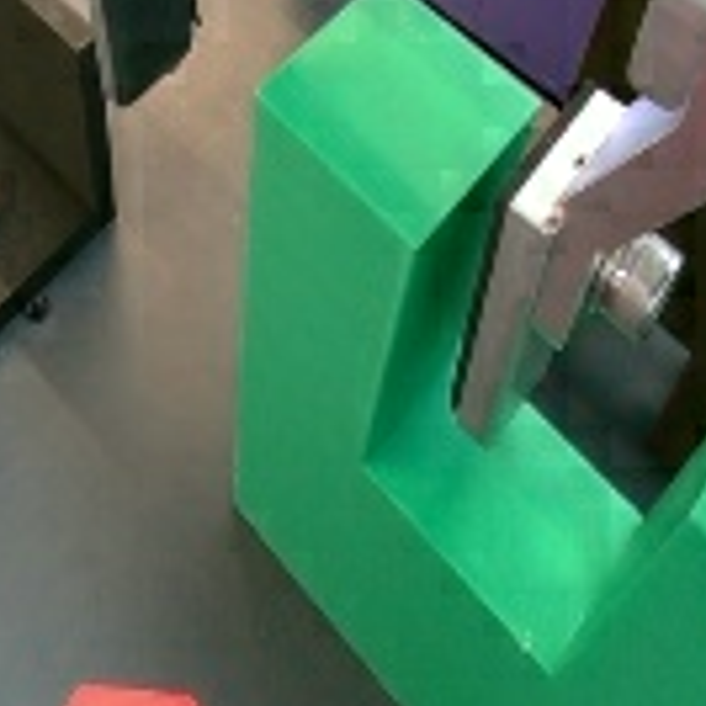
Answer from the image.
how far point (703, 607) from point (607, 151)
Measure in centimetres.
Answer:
4.4 centimeters.
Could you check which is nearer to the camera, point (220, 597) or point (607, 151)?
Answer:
Point (607, 151).
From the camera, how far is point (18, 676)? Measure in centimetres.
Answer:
17.3 centimeters.
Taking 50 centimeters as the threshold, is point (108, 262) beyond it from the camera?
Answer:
No.
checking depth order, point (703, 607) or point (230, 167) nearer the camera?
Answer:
Point (703, 607).
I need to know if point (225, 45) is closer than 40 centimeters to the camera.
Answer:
Yes.
